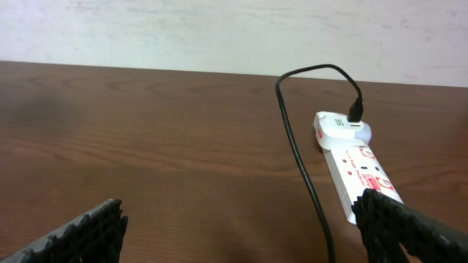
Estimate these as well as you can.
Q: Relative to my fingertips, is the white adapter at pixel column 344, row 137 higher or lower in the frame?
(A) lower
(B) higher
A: B
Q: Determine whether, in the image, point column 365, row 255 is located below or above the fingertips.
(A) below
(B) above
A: A
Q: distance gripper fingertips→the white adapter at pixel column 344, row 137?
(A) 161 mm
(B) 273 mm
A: B
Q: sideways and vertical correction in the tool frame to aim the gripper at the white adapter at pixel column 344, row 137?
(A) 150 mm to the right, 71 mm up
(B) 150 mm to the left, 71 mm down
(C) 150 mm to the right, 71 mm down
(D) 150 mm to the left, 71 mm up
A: C
